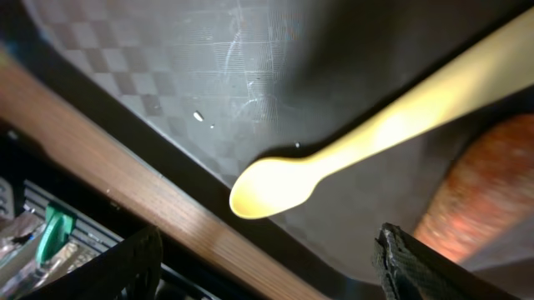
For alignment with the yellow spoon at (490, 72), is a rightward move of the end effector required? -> Yes
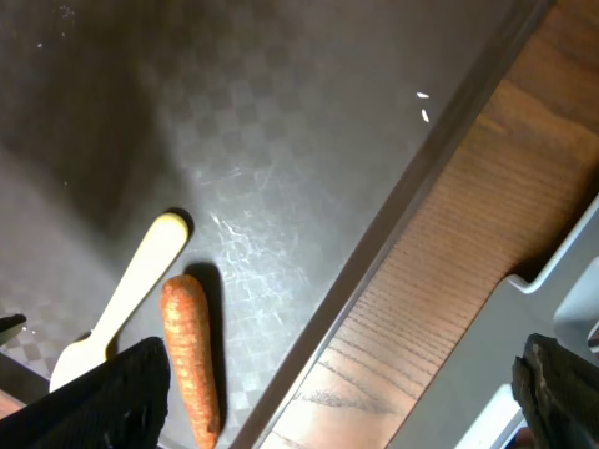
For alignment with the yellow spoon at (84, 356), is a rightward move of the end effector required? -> No
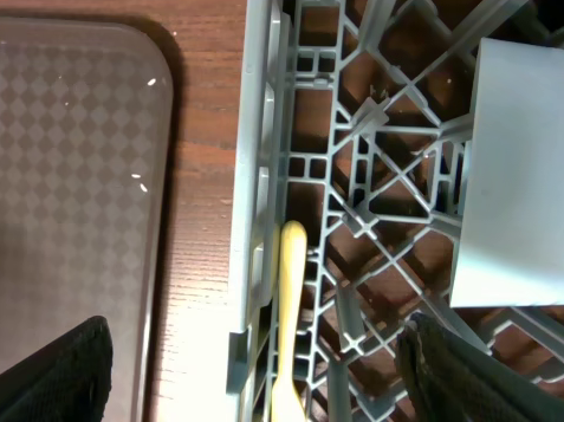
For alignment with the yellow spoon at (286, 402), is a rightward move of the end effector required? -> Yes
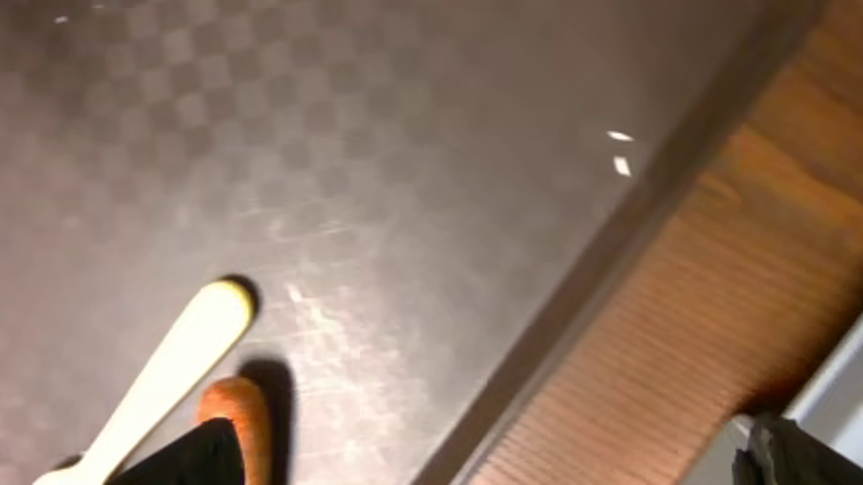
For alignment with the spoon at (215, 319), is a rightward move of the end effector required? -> No
